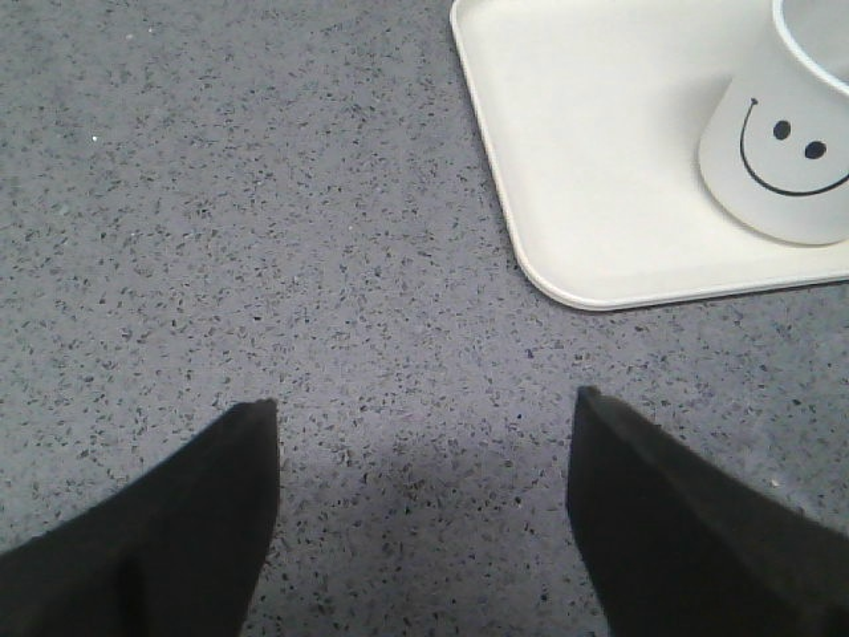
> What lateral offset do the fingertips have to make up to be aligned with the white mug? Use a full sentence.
The side offset from the fingertips to the white mug works out to 14.7 cm to the right.
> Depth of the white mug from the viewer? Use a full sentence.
Looking through the camera, the white mug is about 27.3 cm away.
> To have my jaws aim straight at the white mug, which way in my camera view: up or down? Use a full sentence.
For the jaws to point directly at the white mug, the camera frame direction is up.
